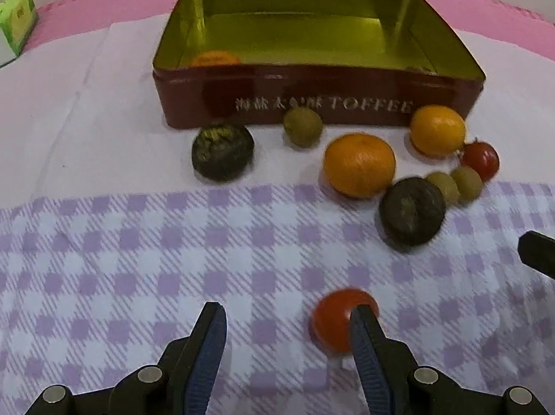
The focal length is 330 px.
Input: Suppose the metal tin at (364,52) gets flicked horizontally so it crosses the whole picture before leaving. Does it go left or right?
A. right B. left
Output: B. left
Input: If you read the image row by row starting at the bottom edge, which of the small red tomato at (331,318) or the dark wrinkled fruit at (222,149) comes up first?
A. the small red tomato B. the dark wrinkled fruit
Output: A. the small red tomato
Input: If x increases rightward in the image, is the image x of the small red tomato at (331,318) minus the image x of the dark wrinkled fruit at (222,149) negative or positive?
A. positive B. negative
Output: A. positive
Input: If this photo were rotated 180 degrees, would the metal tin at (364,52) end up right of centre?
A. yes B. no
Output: B. no
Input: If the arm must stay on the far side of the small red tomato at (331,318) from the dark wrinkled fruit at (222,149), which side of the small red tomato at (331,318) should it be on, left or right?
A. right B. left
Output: A. right
